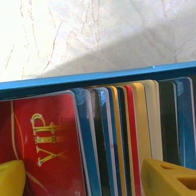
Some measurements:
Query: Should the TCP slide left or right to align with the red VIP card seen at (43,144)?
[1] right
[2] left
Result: 2
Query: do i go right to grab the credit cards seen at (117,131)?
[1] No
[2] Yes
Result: 2
